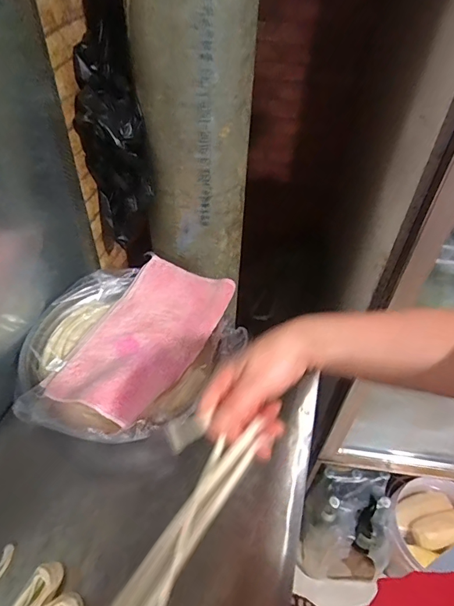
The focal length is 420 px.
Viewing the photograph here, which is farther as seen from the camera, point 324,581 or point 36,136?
point 324,581

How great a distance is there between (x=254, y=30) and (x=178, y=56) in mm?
104

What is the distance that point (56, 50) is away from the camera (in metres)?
0.51

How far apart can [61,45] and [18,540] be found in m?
0.57

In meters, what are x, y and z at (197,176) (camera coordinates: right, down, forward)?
(-0.043, -0.181, 0.599)

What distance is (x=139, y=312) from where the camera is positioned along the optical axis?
1.945 ft

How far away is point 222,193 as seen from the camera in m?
0.64

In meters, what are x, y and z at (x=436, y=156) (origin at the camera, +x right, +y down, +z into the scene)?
(0.248, -0.174, 0.498)

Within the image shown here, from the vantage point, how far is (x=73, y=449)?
1.662 feet

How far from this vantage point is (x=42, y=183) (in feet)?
1.77

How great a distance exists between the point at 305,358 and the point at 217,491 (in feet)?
0.43

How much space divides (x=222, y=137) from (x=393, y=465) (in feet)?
2.71

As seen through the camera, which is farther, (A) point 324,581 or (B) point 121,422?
(A) point 324,581

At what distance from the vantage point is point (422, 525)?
1082 millimetres

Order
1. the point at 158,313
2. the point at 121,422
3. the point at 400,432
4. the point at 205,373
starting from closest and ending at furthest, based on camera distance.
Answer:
the point at 121,422 → the point at 205,373 → the point at 158,313 → the point at 400,432

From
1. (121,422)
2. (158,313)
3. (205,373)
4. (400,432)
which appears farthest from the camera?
(400,432)

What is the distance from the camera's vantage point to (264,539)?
0.46 m

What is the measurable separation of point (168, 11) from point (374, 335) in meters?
0.41

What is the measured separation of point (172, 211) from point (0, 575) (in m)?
0.49

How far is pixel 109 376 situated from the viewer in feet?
1.64

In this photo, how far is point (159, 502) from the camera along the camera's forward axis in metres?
0.49

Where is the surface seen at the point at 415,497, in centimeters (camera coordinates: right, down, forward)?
(52.2, 53.6, 115.8)

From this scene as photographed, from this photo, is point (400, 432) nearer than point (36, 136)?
No
